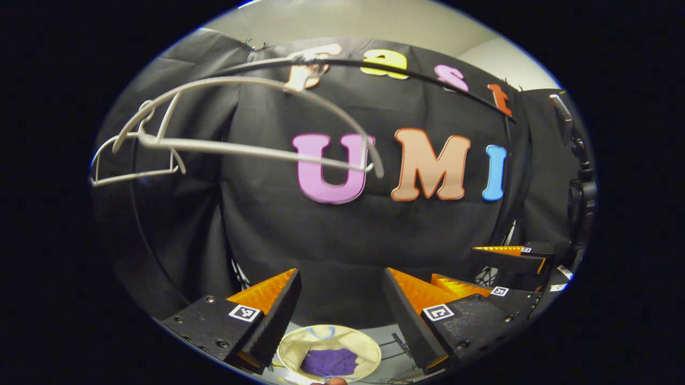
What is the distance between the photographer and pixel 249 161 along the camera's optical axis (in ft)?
1.93

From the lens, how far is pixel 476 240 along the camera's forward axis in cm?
53.6

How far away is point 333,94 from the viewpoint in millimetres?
531

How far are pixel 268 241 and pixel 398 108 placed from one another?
29.59 inches

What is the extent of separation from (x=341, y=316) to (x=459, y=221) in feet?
2.34

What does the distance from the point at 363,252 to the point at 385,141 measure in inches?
17.76

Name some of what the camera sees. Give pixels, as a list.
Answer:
- hamper (369, 348)

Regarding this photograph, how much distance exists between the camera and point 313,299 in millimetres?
613

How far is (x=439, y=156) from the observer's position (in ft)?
1.70

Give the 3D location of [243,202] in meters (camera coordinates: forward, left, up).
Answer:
(0.612, 0.394, -0.034)

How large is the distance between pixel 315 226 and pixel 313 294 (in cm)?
35.5

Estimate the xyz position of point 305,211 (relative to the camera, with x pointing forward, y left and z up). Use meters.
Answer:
(0.599, 0.128, -0.064)

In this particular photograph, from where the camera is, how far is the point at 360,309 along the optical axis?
0.60 m

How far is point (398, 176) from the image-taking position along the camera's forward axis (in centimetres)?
54.8

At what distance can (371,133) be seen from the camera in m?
0.52
